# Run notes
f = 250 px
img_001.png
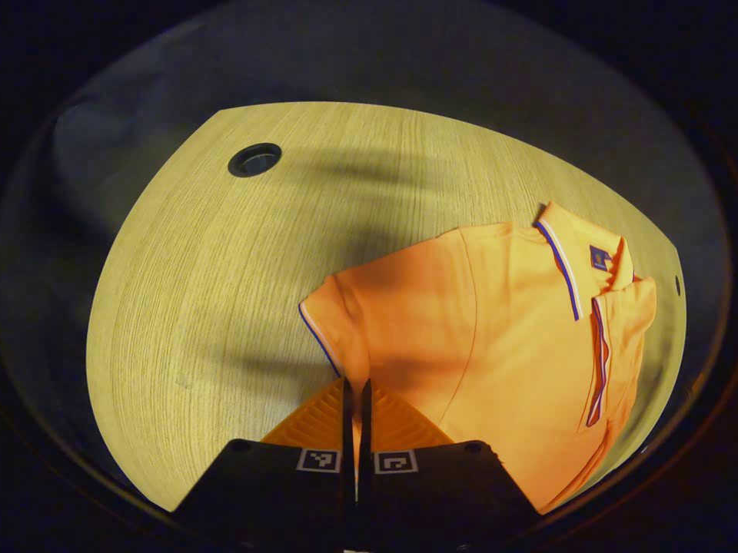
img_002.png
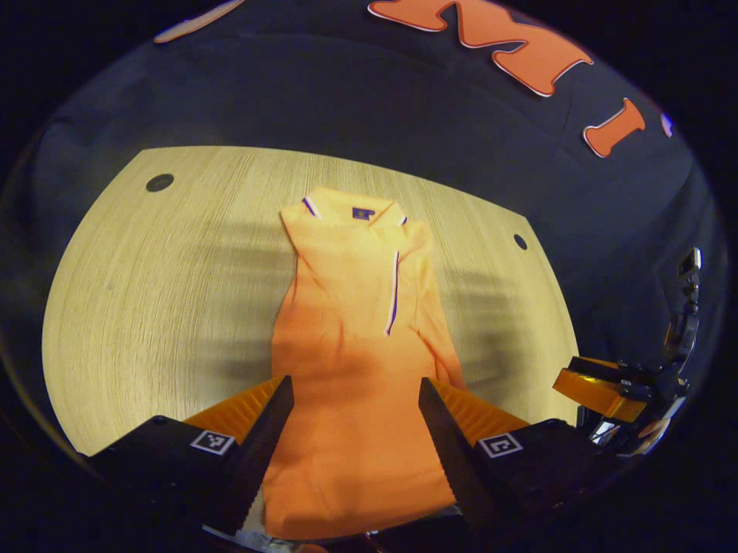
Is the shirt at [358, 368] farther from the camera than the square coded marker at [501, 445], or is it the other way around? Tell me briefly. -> The shirt, by depth.
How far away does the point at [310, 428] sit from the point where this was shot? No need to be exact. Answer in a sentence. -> It's about 0.22 m away.
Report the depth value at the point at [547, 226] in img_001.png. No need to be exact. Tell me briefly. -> Maybe 0.18 m.
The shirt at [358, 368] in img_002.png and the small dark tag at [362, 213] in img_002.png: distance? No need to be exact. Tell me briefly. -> About 0.28 m, straight-line.
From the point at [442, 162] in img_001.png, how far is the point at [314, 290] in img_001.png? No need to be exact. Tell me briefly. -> About 0.17 m.
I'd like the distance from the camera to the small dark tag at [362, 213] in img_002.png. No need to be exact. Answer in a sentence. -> I'd say 0.41 m.
